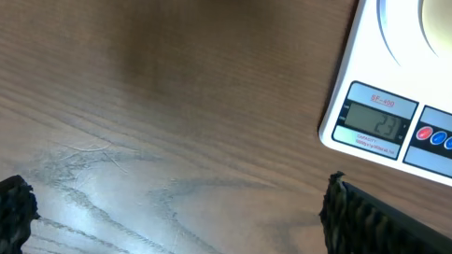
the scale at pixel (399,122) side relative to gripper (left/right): right
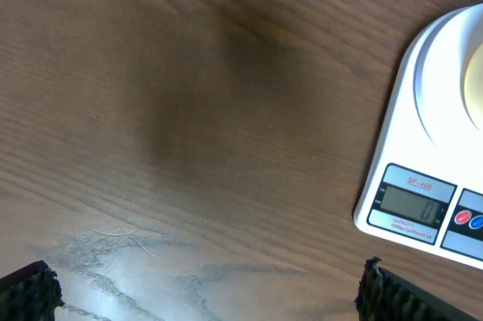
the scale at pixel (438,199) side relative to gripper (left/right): right
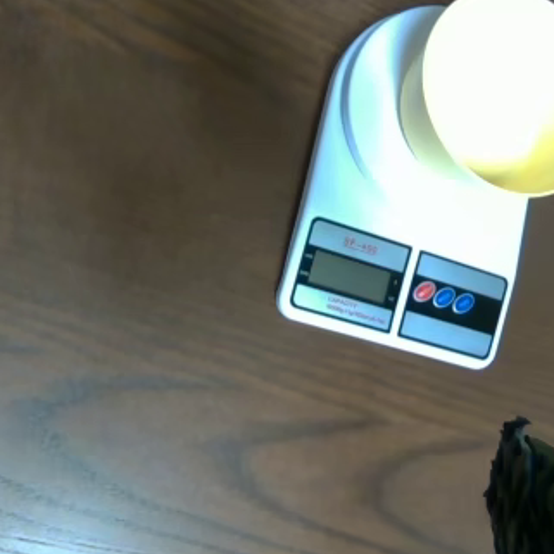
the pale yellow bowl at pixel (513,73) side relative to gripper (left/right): right
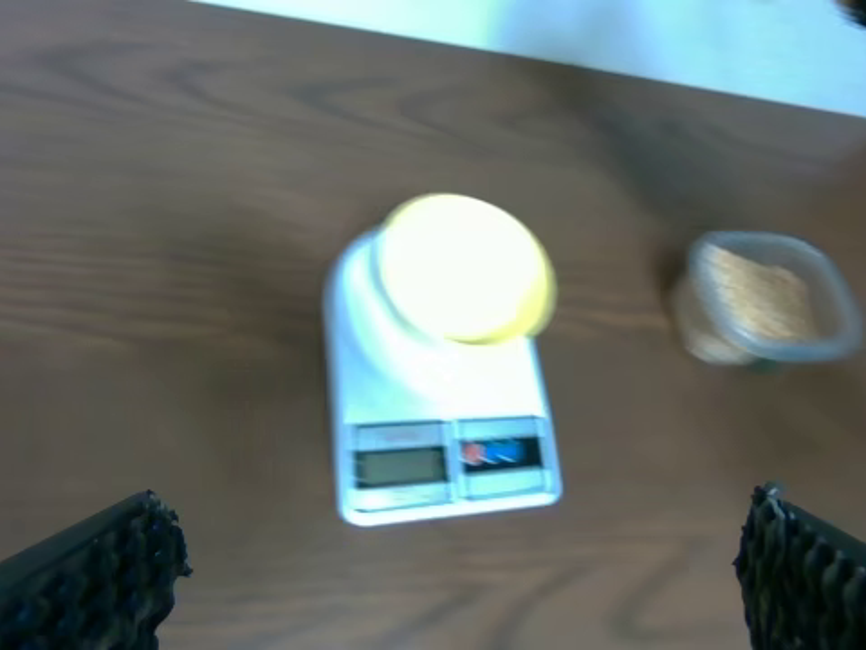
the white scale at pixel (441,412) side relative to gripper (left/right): left
